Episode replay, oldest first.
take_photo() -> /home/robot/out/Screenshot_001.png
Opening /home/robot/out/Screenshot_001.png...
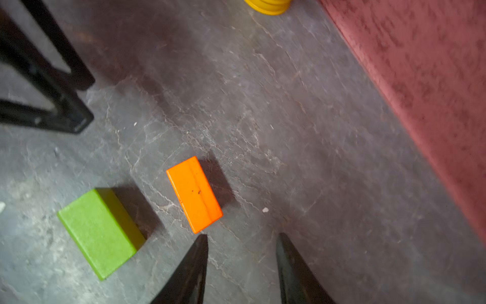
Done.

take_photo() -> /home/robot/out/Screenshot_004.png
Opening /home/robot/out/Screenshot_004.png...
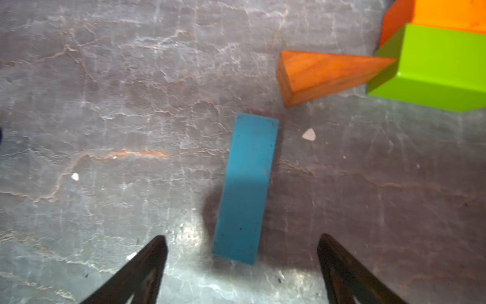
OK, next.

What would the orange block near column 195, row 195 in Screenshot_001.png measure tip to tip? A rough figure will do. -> 6 centimetres.
